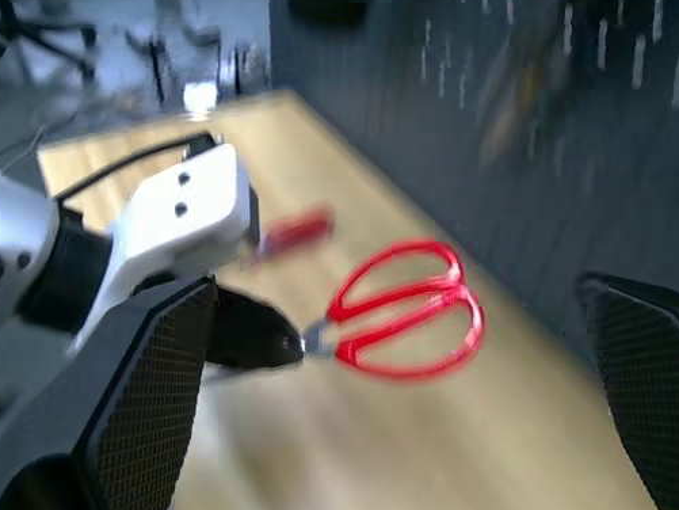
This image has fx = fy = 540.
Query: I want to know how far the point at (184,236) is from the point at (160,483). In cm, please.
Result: They're about 14.2 cm apart.
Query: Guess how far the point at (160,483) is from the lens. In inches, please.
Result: The camera is 2.9 in from the point at (160,483).
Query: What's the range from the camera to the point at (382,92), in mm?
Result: Approximately 461 mm.
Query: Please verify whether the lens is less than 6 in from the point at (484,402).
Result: nope
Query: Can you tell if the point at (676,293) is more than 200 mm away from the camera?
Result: nope
